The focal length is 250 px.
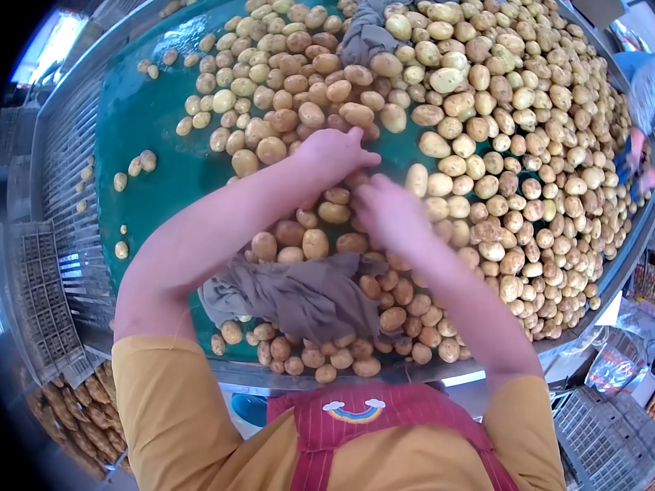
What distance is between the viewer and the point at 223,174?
0.426 meters

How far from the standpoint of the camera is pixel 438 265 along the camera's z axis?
0.276 meters

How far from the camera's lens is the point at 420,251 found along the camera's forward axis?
0.940 feet

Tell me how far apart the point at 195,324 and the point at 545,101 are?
2.857 ft

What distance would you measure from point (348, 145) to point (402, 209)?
0.113m

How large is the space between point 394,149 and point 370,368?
393mm

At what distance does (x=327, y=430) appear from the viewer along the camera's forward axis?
7.54 inches

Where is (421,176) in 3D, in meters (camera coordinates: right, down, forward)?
(0.144, -0.110, 0.363)

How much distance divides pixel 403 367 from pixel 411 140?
431 mm

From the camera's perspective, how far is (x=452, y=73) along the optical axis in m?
0.275

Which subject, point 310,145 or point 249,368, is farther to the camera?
point 249,368

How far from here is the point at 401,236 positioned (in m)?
0.298

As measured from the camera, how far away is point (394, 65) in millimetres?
308

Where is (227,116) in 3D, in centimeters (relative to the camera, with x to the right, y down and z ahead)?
(-18.3, -22.7, 37.8)

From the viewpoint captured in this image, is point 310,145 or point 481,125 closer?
point 310,145

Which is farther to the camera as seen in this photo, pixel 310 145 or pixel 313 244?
pixel 313 244

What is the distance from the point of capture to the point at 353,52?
1.016 feet

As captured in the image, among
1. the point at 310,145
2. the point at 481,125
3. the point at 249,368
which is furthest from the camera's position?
the point at 249,368

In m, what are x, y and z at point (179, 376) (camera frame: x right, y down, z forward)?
(-0.122, 0.102, 0.155)

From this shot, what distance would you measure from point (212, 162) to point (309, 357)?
41.1cm

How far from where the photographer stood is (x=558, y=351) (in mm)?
364

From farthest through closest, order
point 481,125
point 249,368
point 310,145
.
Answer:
point 249,368 → point 481,125 → point 310,145

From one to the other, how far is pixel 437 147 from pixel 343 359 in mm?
414
